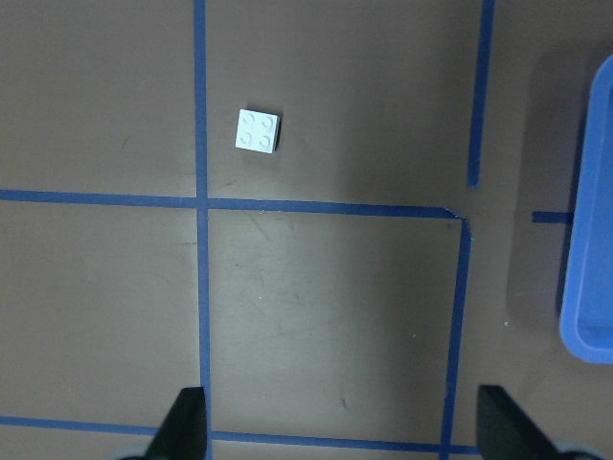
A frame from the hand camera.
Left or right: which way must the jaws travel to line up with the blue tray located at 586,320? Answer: Hmm, right.
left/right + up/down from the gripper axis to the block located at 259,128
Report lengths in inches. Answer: Go 2.1 in left and 4.7 in up.
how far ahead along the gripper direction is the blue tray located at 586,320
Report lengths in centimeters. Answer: That'd be 22.4 cm.
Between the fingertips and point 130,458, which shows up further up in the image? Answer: The fingertips are further up in the image.
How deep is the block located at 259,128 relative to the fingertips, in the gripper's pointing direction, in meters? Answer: About 0.213 m, forward only.
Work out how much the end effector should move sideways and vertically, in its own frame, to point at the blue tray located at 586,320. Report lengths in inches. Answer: Go 9.1 in right and 1.8 in down.
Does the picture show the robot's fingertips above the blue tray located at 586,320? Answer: No.
